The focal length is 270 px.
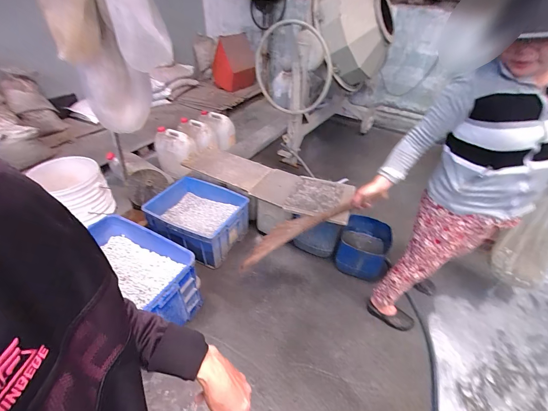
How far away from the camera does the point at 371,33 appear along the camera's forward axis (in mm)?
2195

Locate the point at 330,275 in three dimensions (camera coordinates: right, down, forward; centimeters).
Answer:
(34.7, 42.8, 165.8)

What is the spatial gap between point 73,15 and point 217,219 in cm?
118.6

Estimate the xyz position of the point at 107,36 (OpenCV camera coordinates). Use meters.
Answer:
(-0.752, -0.759, 1.221)

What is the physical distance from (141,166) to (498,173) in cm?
204.7

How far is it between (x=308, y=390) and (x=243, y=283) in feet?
2.029

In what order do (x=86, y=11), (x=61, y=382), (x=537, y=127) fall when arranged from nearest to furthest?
(x=61, y=382) → (x=537, y=127) → (x=86, y=11)

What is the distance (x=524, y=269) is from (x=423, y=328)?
1.956 ft

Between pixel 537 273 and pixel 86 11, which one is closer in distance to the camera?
pixel 86 11

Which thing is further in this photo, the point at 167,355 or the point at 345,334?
the point at 345,334

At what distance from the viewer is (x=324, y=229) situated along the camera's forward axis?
170.2 centimetres

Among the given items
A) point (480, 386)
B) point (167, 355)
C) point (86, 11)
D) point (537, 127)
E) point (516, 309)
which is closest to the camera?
point (167, 355)

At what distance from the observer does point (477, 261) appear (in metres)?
1.820

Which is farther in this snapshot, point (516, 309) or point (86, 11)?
point (516, 309)

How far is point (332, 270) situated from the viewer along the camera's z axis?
1686 mm

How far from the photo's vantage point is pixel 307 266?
1722 millimetres

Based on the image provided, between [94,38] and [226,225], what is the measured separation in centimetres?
107.1

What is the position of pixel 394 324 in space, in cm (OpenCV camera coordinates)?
(64.5, 63.8, 144.9)

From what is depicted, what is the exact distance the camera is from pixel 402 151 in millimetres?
1012

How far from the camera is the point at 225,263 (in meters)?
1.752

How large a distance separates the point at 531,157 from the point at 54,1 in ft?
6.077

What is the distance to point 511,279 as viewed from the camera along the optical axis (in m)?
1.455

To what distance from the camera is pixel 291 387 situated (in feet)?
3.948
